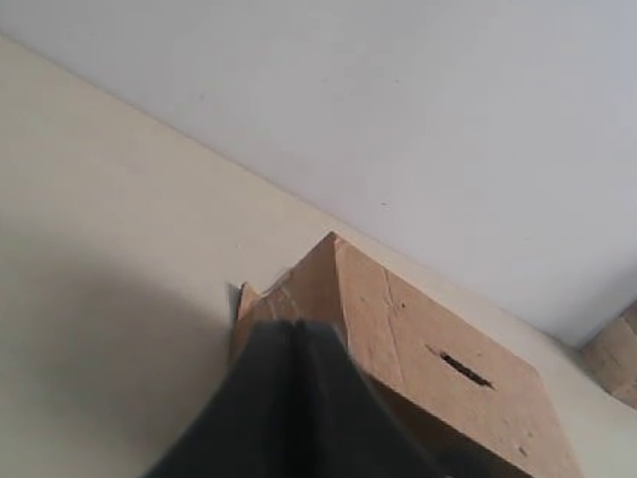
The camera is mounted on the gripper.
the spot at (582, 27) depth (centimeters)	74
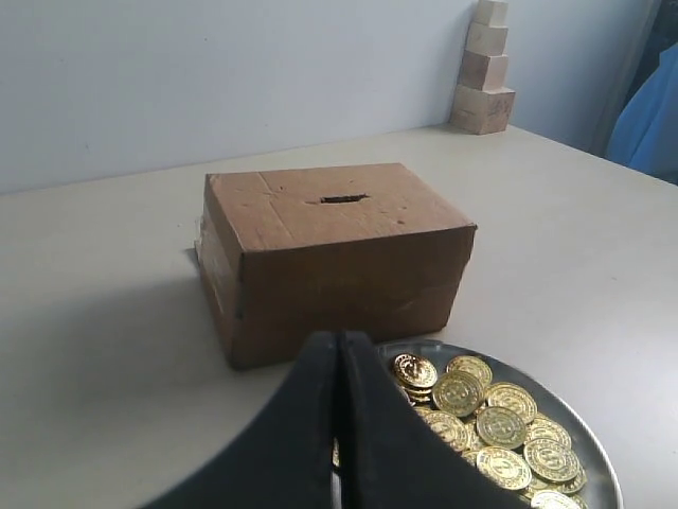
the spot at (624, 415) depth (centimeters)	40
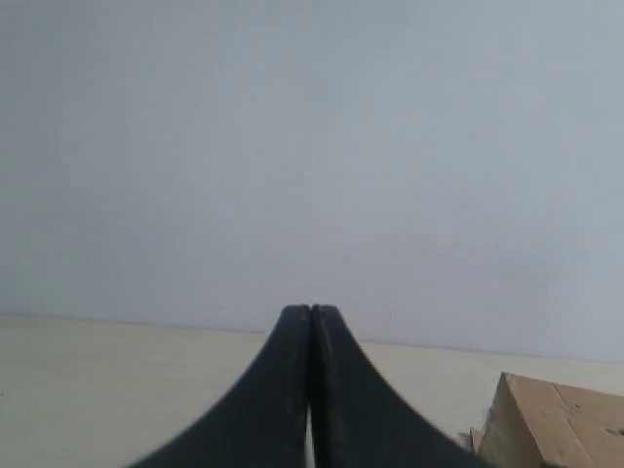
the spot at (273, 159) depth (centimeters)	66
